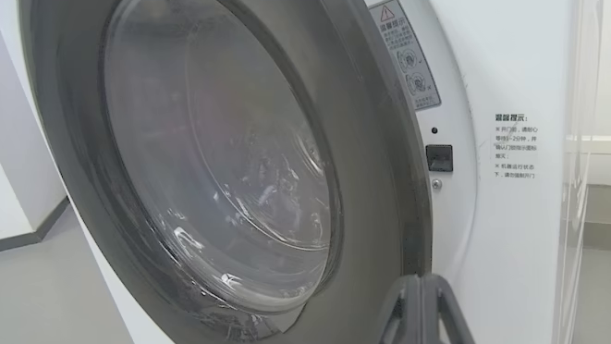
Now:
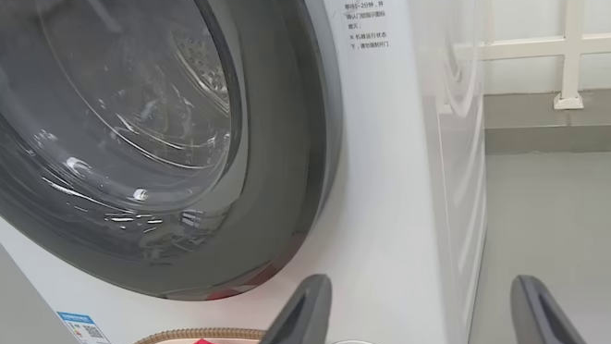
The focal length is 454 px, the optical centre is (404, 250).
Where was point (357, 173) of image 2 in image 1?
[476, 291]
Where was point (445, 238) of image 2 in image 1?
out of view
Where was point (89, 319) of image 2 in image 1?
out of view
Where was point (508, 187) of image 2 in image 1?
[597, 285]
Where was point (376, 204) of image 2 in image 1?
[490, 324]
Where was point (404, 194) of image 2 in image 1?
[523, 319]
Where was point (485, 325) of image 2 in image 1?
out of view
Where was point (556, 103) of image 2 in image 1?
out of view
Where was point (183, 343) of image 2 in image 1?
out of view
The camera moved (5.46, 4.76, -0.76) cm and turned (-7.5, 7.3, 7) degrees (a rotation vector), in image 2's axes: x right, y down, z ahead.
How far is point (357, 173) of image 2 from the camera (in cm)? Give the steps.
Match in image 1: (476, 291)
Lens distortion: small
Corrected for the turn = (476, 291) rotated by (7.5, -7.3, -7) degrees = (418, 226)
Parallax in x = 418 - 357 = 61 px
Pixels from centre = 418 - 404 = 14 px
Depth = (focal length * move right - pixels from centre * move ahead) / parallax = (454 * 5.46 - 14 * (-0.76)) / 61 = (2478.84 - (-10.64)) / 61 = 2489.48 / 61 = 40.8 cm
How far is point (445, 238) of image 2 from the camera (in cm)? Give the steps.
Match in image 1: out of view, so can't triangulate
Depth ≈ 47.1 cm
